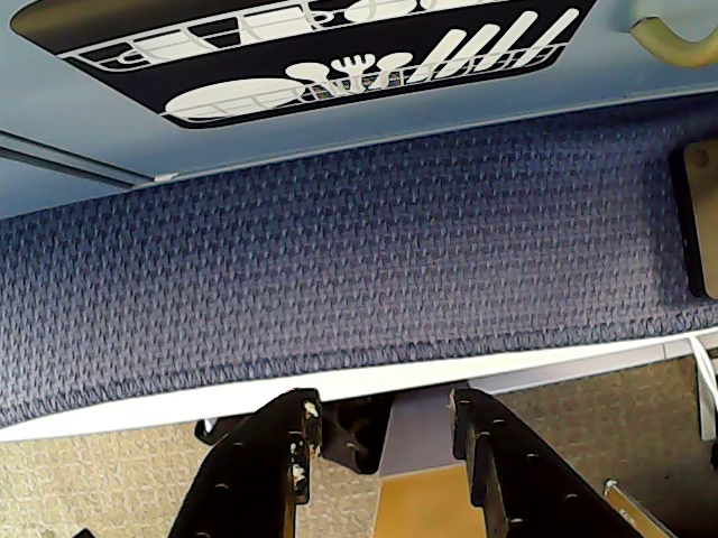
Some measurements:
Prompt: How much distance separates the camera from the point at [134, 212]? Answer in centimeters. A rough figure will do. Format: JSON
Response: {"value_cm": 28}

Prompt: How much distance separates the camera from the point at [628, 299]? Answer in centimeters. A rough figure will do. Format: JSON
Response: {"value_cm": 28}

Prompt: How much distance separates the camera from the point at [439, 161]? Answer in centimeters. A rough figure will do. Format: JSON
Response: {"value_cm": 27}

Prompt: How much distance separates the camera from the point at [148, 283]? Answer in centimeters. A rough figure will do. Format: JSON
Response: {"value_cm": 28}

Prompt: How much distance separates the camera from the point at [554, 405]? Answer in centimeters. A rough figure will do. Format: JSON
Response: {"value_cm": 85}

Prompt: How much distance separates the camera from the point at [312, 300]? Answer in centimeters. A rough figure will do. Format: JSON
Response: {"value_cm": 28}

